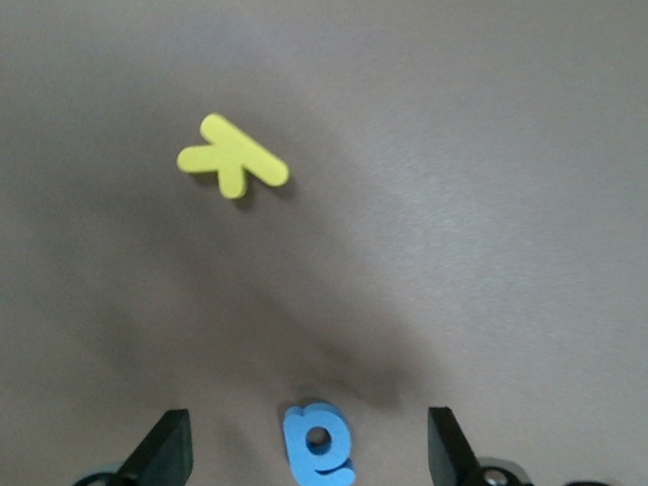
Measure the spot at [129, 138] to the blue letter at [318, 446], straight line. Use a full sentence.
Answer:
As the crow flies, the spot at [129, 138] to the blue letter at [318, 446] is 13 cm.
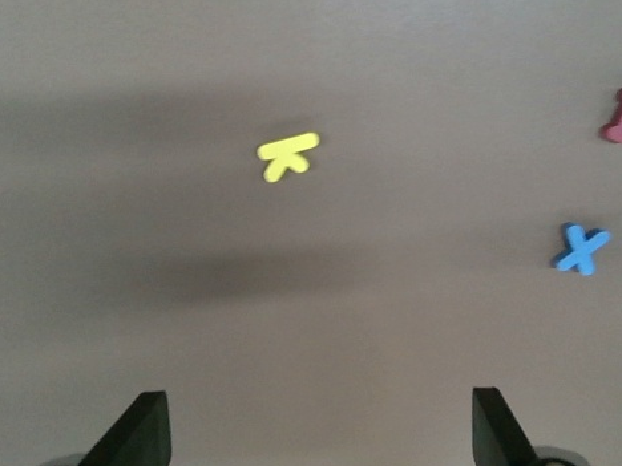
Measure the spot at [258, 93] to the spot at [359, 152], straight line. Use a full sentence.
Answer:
As the crow flies, the spot at [258, 93] to the spot at [359, 152] is 7 cm.
